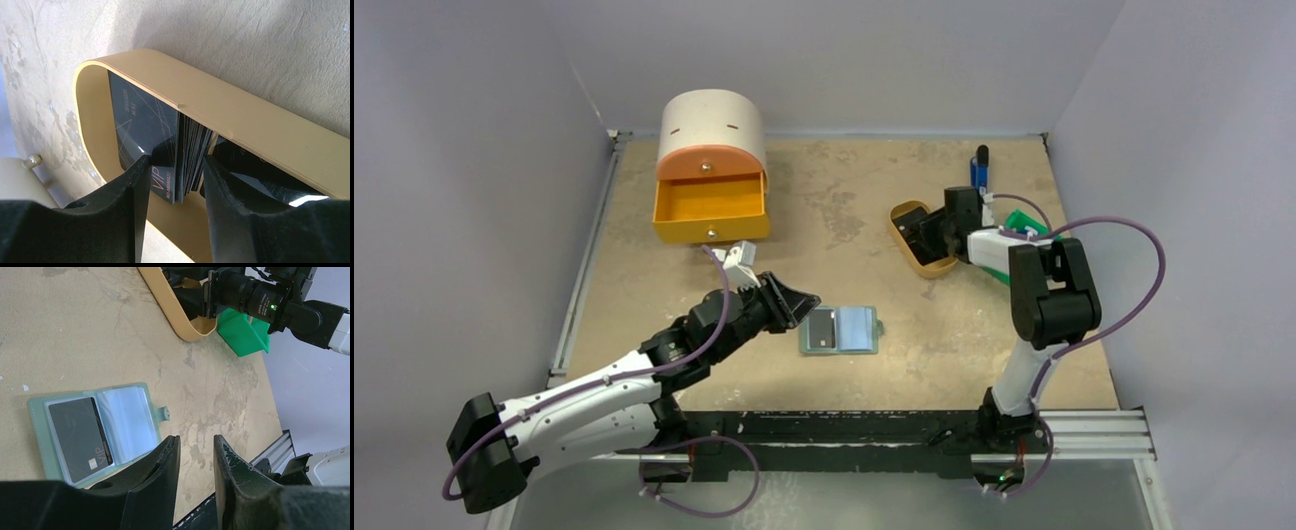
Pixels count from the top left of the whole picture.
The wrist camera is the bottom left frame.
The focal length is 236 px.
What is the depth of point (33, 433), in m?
0.24
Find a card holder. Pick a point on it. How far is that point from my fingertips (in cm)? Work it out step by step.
Where the fingertips would meet: at (196, 440), depth ≈ 14.8 cm
Card holder: at (129, 417), depth ≈ 31.3 cm
Ahead = object depth - fingertip depth = 31.3 - 14.8 = 16.5 cm
Right of the fingertips ≈ -9.8 cm
Down from the fingertips ≈ -0.2 cm
Distance = sqrt(ahead^2 + right^2 + down^2) = sqrt(16.5^2 + (-9.8)^2 + (-0.2)^2) = 19.2 cm
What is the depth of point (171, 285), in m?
0.43
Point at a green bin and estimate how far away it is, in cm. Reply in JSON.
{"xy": [244, 330], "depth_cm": 52.8}
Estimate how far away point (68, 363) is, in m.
0.28
